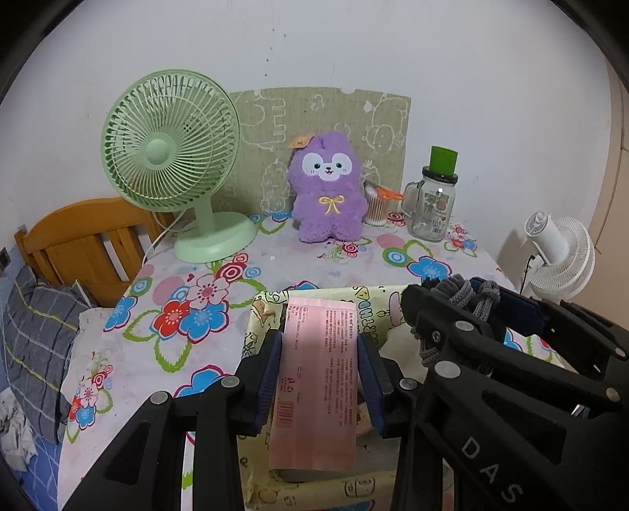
Of the purple plush toy and the green desk fan, how many sit further left in the photo than the green desk fan: one or none?
Answer: None.
Suppose the left side of the image were blacked out. Would the green desk fan be hidden?
Answer: Yes.
